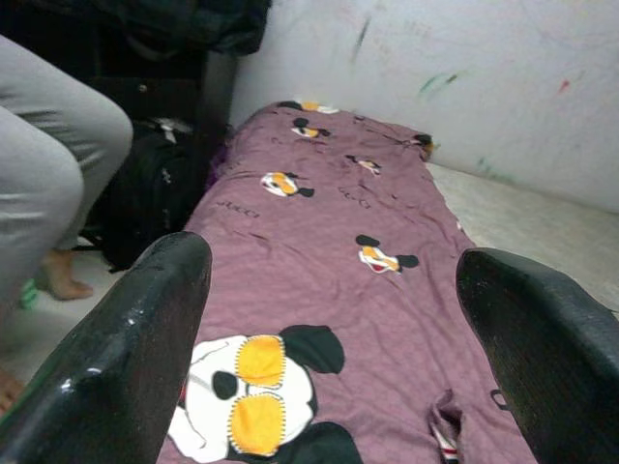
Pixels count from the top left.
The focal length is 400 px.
Is it more than 30cm from the camera to pixel column 185, row 396?
Yes
Camera distance of pixel column 226, row 338? No need to be exact.
53cm
Please tell me the depth of pixel column 390, row 24 as seen from the camera. No need to be exact.
128cm
what depth is pixel column 491, row 296 at
No need to be exact.
8cm
